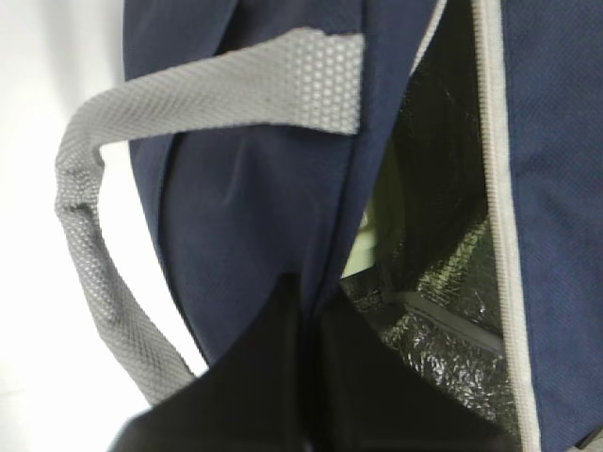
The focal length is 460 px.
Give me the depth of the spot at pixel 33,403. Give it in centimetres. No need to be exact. The camera is separated from the spot at pixel 33,403 by 32cm.
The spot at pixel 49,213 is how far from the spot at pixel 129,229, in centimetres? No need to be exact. The distance separating the spot at pixel 129,229 and the spot at pixel 49,213 is roughly 5cm.
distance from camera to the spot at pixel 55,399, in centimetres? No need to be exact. The spot at pixel 55,399 sits 33cm from the camera.
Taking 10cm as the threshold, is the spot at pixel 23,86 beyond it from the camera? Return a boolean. true
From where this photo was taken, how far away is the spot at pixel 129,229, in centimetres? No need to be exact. From the lens, the spot at pixel 129,229 is about 32cm away.
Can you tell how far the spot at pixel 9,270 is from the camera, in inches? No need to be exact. In this image, the depth of the spot at pixel 9,270 is roughly 12in.
